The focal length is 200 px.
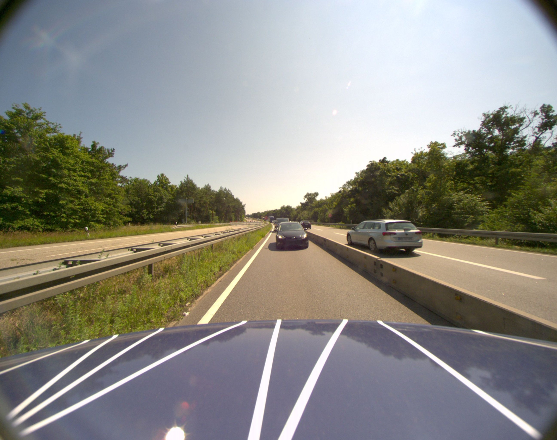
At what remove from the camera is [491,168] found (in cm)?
2387

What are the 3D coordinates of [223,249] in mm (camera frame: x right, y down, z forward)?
(-2522, 1205, 8775)

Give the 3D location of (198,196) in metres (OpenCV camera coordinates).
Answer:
(-25.06, -7.79, 60.10)

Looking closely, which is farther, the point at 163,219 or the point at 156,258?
the point at 163,219

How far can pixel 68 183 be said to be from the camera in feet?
58.0

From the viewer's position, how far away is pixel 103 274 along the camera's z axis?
2.90 metres

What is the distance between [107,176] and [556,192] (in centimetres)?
3726

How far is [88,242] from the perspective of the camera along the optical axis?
1396 centimetres

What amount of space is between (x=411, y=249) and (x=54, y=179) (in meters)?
26.5

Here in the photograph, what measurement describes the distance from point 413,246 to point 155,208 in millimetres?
64548

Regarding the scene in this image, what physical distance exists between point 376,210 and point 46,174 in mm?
37860

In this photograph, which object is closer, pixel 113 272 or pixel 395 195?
pixel 113 272

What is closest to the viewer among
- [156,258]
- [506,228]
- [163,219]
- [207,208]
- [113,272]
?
[113,272]

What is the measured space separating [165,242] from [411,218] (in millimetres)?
22684

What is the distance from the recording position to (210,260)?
703 centimetres

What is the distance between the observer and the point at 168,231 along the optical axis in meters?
25.2

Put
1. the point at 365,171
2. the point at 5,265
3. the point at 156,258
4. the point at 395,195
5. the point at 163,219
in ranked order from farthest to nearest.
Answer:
the point at 163,219, the point at 365,171, the point at 395,195, the point at 5,265, the point at 156,258

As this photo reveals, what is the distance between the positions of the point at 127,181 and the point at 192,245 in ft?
92.4

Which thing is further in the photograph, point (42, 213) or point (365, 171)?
point (365, 171)

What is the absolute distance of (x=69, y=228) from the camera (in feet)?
58.4

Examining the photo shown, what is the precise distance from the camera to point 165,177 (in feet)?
208

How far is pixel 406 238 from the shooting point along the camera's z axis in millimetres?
6436

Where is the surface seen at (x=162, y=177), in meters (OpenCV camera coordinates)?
(-37.49, -14.12, 62.41)
